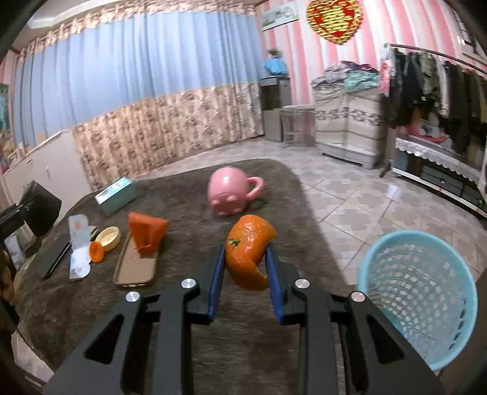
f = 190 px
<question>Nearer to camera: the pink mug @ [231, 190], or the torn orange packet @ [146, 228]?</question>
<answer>torn orange packet</answer>
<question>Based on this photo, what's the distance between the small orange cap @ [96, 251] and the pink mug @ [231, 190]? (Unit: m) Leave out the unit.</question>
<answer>0.291</answer>
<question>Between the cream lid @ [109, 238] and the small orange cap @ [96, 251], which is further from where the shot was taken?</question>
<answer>cream lid</answer>
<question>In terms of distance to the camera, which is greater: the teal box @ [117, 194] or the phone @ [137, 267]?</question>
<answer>teal box</answer>
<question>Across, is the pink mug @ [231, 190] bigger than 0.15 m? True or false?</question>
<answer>false</answer>
